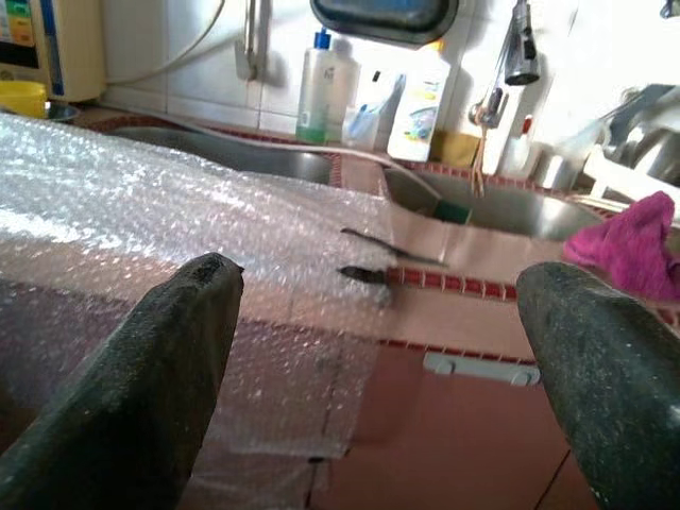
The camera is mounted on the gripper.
The real-world distance between point 455,47 and point 547,51 is approximately 17.4 cm.
The real-world distance between point 447,69 and point 436,71 is approximately 2.2 cm.
The real-world distance between point 105,79 and point 180,395 is approximately 97.2 cm.
Looking through the camera, point 105,79 is about 85.2 cm away.
Between point 547,51 and point 182,311, the lens is nearest to point 182,311.
Of point 455,47 and point 180,395, the one in front from the camera's view is point 180,395.
As far as I can tell, point 436,71 is 78.9 cm from the camera.
The depth at point 447,69 is 78.7 cm.
